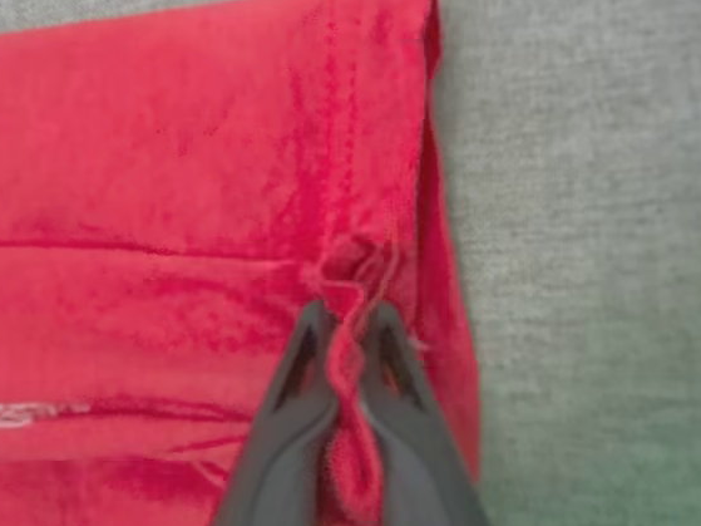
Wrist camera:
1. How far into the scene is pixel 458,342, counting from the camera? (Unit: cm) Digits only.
10.0
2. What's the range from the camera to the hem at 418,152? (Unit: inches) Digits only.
4.0
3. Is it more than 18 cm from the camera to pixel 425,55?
no
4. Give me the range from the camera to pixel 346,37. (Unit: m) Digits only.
0.107
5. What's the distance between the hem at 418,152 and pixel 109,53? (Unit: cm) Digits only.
6.6
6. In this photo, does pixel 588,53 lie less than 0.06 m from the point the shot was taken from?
no
